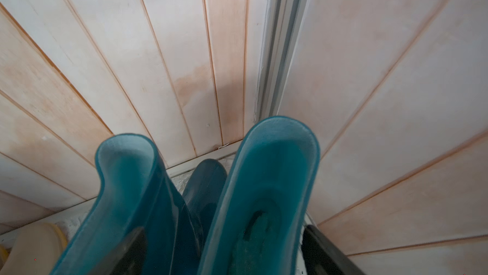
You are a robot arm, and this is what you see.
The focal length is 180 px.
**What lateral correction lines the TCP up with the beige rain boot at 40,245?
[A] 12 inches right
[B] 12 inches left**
B

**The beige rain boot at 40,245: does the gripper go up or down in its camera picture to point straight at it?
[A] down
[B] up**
A

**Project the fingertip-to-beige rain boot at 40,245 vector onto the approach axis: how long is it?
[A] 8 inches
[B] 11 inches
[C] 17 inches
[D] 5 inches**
D

